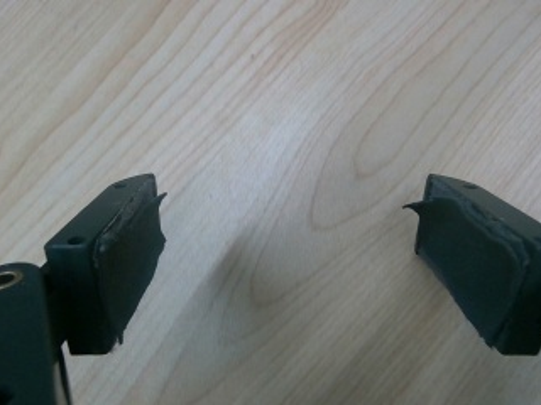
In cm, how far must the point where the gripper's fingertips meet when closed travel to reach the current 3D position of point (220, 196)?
2.8

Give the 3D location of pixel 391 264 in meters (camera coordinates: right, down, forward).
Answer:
(0.035, 0.018, 0.107)

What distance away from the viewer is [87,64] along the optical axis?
160 millimetres

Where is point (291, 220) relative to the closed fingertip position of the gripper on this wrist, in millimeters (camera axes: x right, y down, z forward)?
(-1, 4, 6)

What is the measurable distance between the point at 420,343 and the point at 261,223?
2.25 inches

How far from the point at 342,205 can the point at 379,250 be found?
0.018 m

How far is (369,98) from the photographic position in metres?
0.124

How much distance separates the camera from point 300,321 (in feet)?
0.354

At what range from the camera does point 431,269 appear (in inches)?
4.03

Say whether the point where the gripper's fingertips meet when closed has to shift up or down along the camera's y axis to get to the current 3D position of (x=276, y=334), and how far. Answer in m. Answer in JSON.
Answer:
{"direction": "down", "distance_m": 0.037}

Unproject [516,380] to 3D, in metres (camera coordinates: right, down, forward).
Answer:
(0.062, 0.045, 0.093)

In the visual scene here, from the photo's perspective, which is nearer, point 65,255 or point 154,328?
point 65,255

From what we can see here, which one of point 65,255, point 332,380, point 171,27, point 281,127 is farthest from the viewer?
point 171,27

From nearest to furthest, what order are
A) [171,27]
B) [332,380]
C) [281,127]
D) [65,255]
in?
[65,255] < [332,380] < [281,127] < [171,27]

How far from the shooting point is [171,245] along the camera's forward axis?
12.4 cm

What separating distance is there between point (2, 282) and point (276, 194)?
0.253 ft

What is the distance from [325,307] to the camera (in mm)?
107

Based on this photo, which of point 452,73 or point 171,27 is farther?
point 171,27

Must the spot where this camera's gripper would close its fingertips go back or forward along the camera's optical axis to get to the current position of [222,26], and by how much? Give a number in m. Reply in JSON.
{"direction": "forward", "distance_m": 0.036}

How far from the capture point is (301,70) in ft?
0.436

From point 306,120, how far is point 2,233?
127 millimetres

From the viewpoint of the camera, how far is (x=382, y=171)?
11.5cm

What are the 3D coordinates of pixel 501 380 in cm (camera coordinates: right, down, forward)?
(5.8, 4.5, 9.3)

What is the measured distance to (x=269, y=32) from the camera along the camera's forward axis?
0.141 metres

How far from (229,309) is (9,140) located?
0.413 feet

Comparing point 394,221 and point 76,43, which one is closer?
point 394,221
